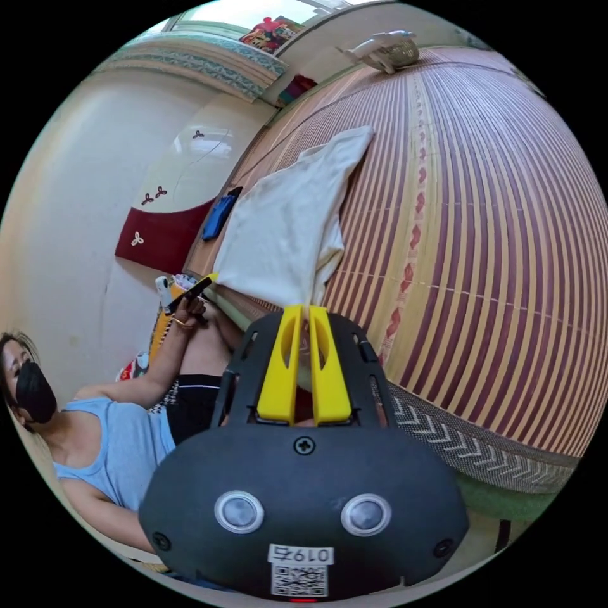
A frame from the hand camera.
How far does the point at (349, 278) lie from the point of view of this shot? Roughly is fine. 263 millimetres
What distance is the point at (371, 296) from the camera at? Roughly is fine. 227 millimetres
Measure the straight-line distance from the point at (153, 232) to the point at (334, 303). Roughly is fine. 2007 millimetres
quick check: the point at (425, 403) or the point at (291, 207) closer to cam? the point at (425, 403)
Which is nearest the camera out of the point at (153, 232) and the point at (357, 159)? the point at (357, 159)
